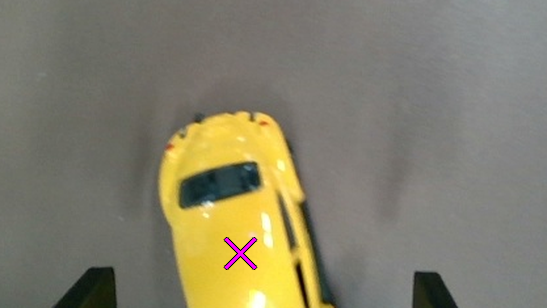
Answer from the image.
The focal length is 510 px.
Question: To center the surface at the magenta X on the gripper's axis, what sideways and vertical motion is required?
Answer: 0.8cm to the left, then 1.2cm up

